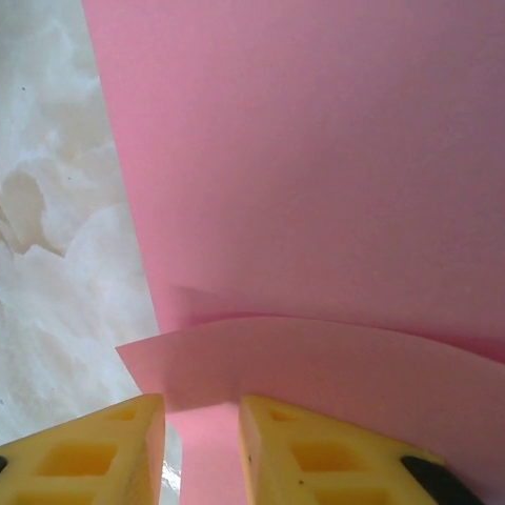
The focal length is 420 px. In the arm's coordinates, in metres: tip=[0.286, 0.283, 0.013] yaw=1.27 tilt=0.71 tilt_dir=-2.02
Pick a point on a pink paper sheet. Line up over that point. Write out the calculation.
Pink paper sheet: pixel (447, 400)
Going straight down, the gripper lands at: (206, 413)
Gap right in the image ~ 0.044 m
Gap up in the image ~ 0.025 m
Image right, in the arm's axes = (cos(yaw), sin(yaw)) = (cos(1.27), sin(1.27)) = (0.296, 0.955)
Image up, in the arm's axes = (-sin(yaw), cos(yaw)) = (-0.955, 0.296)
Move = gap right * image right + gap up * image up = 0.044 * (0.296, 0.955) + 0.025 * (-0.955, 0.296) = (-0.011, 0.049) m
New position = tip + move = (0.286, 0.283) + (-0.011, 0.049) = (0.275, 0.332) m
Length of the move = sqrt((-0.011)**2 + 0.049**2) = 0.050 m
Lined up before moving (within 0.02 m)? 0.050 >= 0.02, so no
